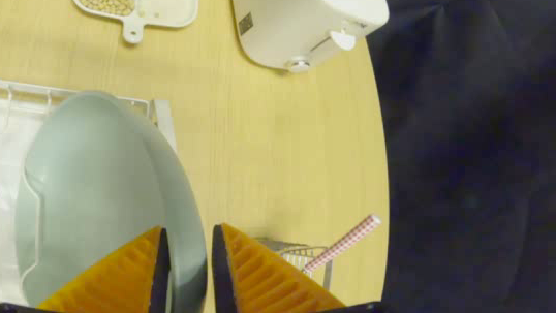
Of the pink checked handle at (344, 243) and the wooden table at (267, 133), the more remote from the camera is the wooden table.
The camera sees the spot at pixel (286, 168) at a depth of 423 mm.
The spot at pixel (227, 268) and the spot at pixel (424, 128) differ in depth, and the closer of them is the spot at pixel (227, 268).
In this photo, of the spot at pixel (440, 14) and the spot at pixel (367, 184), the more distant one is the spot at pixel (440, 14).
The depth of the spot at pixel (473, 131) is 727 mm.
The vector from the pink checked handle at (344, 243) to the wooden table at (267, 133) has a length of 196 mm.
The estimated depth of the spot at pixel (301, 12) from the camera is 306 mm.
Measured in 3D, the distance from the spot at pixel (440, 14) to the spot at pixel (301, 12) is 680 mm.
